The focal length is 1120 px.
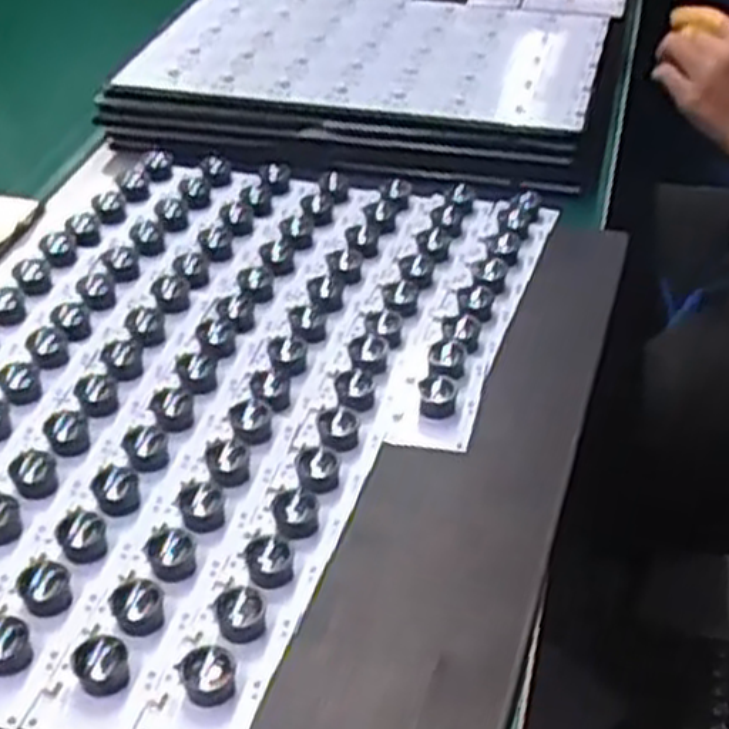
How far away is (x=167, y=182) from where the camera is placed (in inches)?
32.05

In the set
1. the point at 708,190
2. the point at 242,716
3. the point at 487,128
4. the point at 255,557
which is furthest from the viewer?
the point at 708,190

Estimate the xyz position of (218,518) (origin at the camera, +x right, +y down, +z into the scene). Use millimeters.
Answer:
(-70, 75, 540)

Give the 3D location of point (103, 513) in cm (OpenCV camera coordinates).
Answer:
(-12.4, 7.1, 53.4)

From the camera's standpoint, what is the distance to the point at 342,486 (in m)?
0.553

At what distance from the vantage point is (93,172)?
0.876 metres

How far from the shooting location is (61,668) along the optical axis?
46.7 centimetres

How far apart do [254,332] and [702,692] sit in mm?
647

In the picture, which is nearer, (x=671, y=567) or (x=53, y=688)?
(x=53, y=688)

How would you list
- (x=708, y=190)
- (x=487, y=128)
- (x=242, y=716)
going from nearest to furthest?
(x=242, y=716), (x=487, y=128), (x=708, y=190)

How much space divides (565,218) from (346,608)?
1.293 ft

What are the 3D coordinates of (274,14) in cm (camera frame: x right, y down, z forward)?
(-7.4, -28.9, 96.8)

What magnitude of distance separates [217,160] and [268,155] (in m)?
0.053

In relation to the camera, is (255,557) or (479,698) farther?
(255,557)

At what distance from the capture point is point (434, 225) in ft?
2.444

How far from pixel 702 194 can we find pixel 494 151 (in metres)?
0.438

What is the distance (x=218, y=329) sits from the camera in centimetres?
64.5

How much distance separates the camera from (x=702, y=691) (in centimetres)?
105.6

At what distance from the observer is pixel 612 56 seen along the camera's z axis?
0.991 metres

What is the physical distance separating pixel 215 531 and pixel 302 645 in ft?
0.288

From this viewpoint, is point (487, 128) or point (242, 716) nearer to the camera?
point (242, 716)

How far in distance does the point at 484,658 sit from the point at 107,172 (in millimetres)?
548

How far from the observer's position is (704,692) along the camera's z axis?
1.054m
